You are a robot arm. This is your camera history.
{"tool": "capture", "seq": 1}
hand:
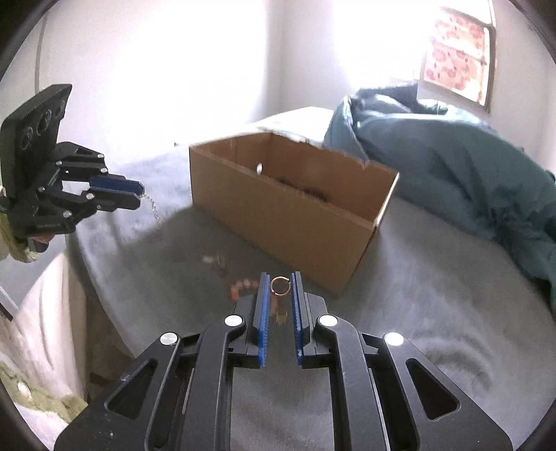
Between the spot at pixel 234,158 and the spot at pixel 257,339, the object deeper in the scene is the spot at pixel 234,158.
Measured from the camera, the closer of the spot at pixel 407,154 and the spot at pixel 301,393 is the spot at pixel 301,393.
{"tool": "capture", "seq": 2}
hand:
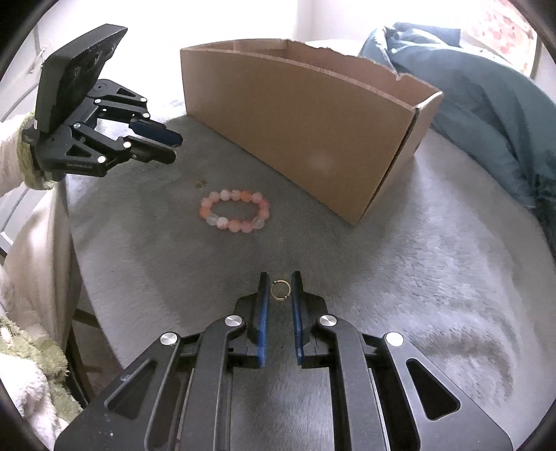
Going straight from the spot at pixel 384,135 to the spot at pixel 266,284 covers 11 centimetres.
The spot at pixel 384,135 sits 11 centimetres from the camera.
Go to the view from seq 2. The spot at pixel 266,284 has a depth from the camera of 11 centimetres.
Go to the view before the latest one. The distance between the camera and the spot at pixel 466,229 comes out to 43 centimetres.
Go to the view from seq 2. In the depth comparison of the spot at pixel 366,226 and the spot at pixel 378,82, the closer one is the spot at pixel 366,226.
